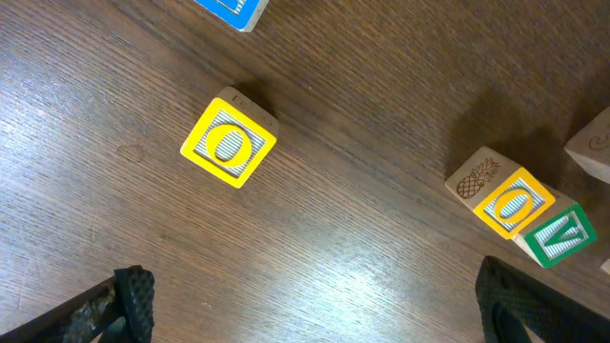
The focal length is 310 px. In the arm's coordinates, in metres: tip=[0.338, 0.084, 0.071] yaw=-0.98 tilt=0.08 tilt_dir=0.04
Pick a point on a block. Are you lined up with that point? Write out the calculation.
Block: at (232, 139)
Spot straight below the gripper: (297, 178)
Error right in the picture: about -0.028 m
Error up in the picture: about 0.031 m
Picture right, in the arm's axes = (cos(yaw), sin(yaw)) = (cos(-0.98), sin(-0.98)) = (0.557, -0.830)
Picture up, in the arm's axes = (-sin(yaw), cos(yaw)) = (0.830, 0.557)
Move = error right * picture right + error up * picture up = -0.028 * (0.557, -0.830) + 0.031 * (0.830, 0.557) = (0.010, 0.041) m
Goal = tip + move = (0.338, 0.084) + (0.010, 0.041) = (0.348, 0.125) m
Length of the move = sqrt(0.010^2 + 0.041^2) = 0.042 m
Lined up (within 0.02 m)? 0.042 >= 0.02, so no
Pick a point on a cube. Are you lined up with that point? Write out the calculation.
Cube: at (559, 232)
Spot straight below the gripper: (297, 178)
Error right in the picture: about 0.134 m
Error up in the picture: about -0.019 m
Picture right, in the arm's axes = (cos(yaw), sin(yaw)) = (cos(-0.98), sin(-0.98)) = (0.557, -0.830)
Picture up, in the arm's axes = (-sin(yaw), cos(yaw)) = (0.830, 0.557)
Move = error right * picture right + error up * picture up = 0.134 * (0.557, -0.830) + (-0.019) * (0.830, 0.557) = (0.059, -0.122) m
Goal = tip + move = (0.338, 0.084) + (0.059, -0.122) = (0.397, -0.038) m
Length of the move = sqrt(0.059^2 + (-0.122)^2) = 0.136 m
Lined up (within 0.02 m)? 0.136 >= 0.02, so no
